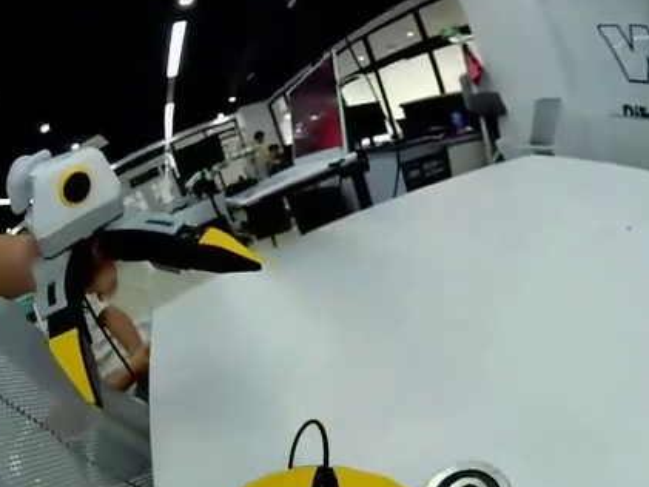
<question>Can you tell how far the spot at pixel (x=490, y=122) is from the camera?</question>
<answer>approximately 6.6 feet</answer>
<question>What's the depth of the spot at pixel (x=230, y=120) in this frame?</question>
<answer>approximately 14.6 feet</answer>
<question>The spot at pixel (x=375, y=133) closer than the spot at pixel (x=523, y=287)?</question>
<answer>no</answer>
<question>How far apart, point to point, are the spot at pixel (x=230, y=120) and the spot at pixel (x=401, y=322)?</question>
<answer>approximately 15.8 feet</answer>
